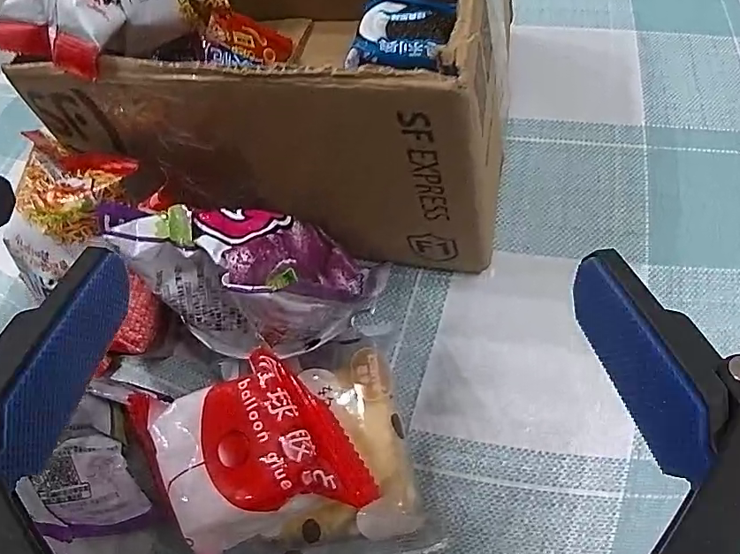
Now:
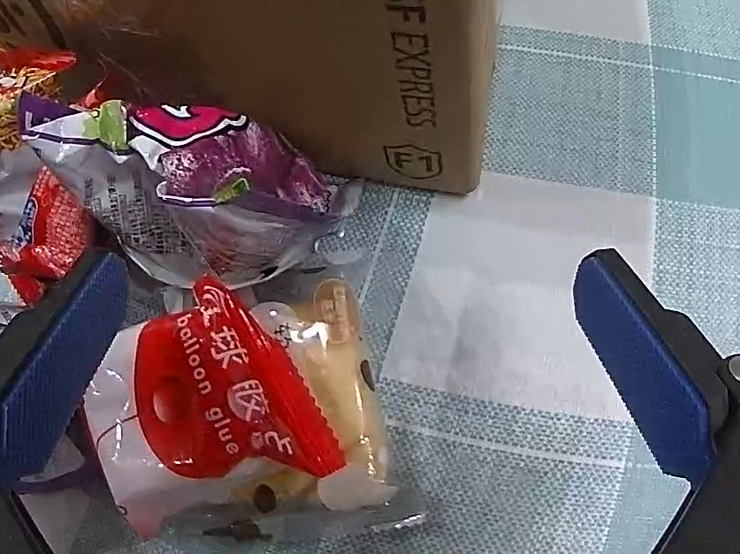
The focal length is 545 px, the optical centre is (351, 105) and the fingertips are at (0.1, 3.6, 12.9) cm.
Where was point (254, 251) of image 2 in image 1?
[301, 327]
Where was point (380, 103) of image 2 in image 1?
[402, 203]
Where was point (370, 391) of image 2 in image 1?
[400, 440]
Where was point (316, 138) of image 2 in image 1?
[349, 230]
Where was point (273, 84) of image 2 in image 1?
[311, 188]
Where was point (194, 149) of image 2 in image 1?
[251, 246]
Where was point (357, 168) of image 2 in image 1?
[385, 254]
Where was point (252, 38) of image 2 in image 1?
[293, 153]
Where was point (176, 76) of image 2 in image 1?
[228, 182]
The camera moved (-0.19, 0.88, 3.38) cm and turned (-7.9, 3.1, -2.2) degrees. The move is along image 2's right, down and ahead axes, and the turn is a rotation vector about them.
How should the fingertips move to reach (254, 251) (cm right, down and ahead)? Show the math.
Same point in image 1: (301, 327)
Lens distortion: small
With the camera's turn undone = (301, 327) rotated by (7.9, -3.1, 2.2) degrees = (267, 242)
Parallax in x = 267 - 254 = 13 px
Pixels from centre = 267 - 351 = -84 px
Depth = (focal length × move right - pixels from centre × move ahead) / parallax = (545 × (-0.19) - (-84) × 3.38) / 13 = (-103.55 - (-283.92)) / 13 = 180.37 / 13 = 13.9 cm
Right of the camera ≈ -2.6 cm
Down from the camera ≈ 3.8 cm
From the fingertips = (right, down, depth) - fingertips = (-2.6, 3.8, 13.9) - (0.1, 3.6, 12.9) = (-2.7, 0.2, 1.0) cm
Would the fingertips close on that exact spot? maybe
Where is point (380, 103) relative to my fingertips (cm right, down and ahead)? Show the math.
Same point in image 1: (402, 203)
Lens distortion: small
With the camera's turn undone = (402, 203) rotated by (7.9, -3.1, 2.2) degrees = (369, 128)
Parallax in y = 128 - 103 = 25 px
Pixels from centre = 128 - 105 = 23 px
Depth = (focal length × move down - pixels from centre × move ahead) / parallax = (545 × 0.88 - 23 × 3.38) / 25 = (479.6 - 77.74) / 25 = 401.86 / 25 = 16.1 cm
Right of the camera = (x - centre x) × depth / focal length = (380 - 351) × 16.1 / 545 = 0.9 cm
Down from the camera = (y - centre y) × depth / focal length = (103 - 105) × 16.1 / 545 = -0.1 cm
From the fingertips = (right, down, depth) - fingertips = (0.9, -0.1, 16.1) - (0.1, 3.6, 12.9) = (0.8, -3.7, 3.2) cm
Would the fingertips close on that exact spot? no
